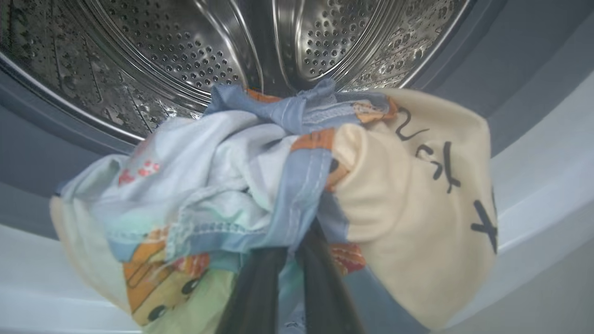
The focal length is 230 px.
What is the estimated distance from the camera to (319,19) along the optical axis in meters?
0.359

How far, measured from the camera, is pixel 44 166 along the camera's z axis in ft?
0.359

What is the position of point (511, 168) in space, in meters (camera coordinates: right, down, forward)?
(0.116, 0.003, 0.117)

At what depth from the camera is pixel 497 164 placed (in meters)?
0.115

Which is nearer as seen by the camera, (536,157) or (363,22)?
(536,157)

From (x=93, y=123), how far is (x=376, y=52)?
38.9 cm

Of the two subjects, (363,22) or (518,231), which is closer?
(518,231)

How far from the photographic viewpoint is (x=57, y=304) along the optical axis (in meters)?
0.128

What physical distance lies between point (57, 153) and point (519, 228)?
27.4 cm

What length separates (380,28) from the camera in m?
0.369

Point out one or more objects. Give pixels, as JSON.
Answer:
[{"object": "perforated steel drum", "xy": [186, 55]}]

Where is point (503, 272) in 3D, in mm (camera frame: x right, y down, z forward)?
(176, 93, 183)

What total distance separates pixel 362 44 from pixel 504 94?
0.335m

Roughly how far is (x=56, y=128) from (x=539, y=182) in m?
0.279

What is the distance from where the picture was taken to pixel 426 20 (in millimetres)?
299

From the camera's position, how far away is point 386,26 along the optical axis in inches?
14.27

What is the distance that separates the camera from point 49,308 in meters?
0.126
